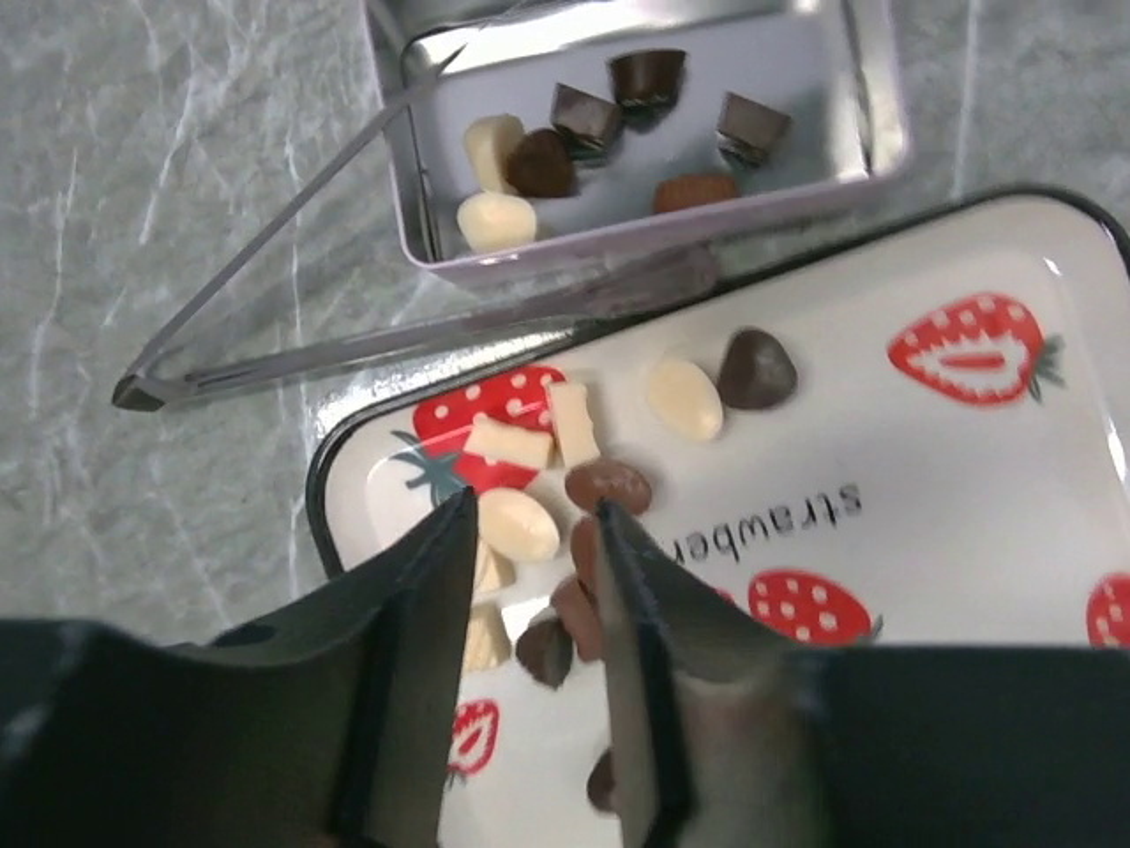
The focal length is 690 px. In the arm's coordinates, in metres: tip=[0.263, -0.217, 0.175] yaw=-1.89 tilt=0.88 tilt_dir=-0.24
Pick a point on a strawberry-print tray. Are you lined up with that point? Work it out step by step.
Strawberry-print tray: at (931, 495)
Going straight down, the gripper lands at: (580, 468)
Offset right in the image ~ 0.147 m
Offset up in the image ~ -0.009 m
Image right, in the arm's axes = (cos(yaw), sin(yaw)) = (cos(-1.89), sin(-1.89)) = (-0.314, -0.949)
Image up, in the arm's axes = (-sin(yaw), cos(yaw)) = (0.949, -0.314)
Move = offset right * image right + offset up * image up = 0.147 * (-0.314, -0.949) + (-0.009) * (0.949, -0.314) = (-0.055, -0.137) m
Goal = tip + move = (0.263, -0.217) + (-0.055, -0.137) = (0.208, -0.354) m
Distance to move = sqrt((-0.055)**2 + (-0.137)**2) = 0.148 m
Lined up (within 0.02 m)? 0.148 >= 0.02, so no
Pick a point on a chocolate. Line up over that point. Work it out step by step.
Chocolate: at (751, 128)
Going straight down, the gripper lands at: (580, 468)
Offset right in the image ~ 0.066 m
Offset up in the image ~ 0.135 m
Image right, in the arm's axes = (cos(yaw), sin(yaw)) = (cos(-1.89), sin(-1.89)) = (-0.314, -0.949)
Image up, in the arm's axes = (-sin(yaw), cos(yaw)) = (0.949, -0.314)
Move = offset right * image right + offset up * image up = 0.066 * (-0.314, -0.949) + 0.135 * (0.949, -0.314) = (0.107, -0.105) m
Goal = tip + move = (0.263, -0.217) + (0.107, -0.105) = (0.370, -0.322) m
Distance to move = sqrt(0.107**2 + (-0.105)**2) = 0.150 m
Lined up already (within 0.02 m)? 0.150 >= 0.02, so no
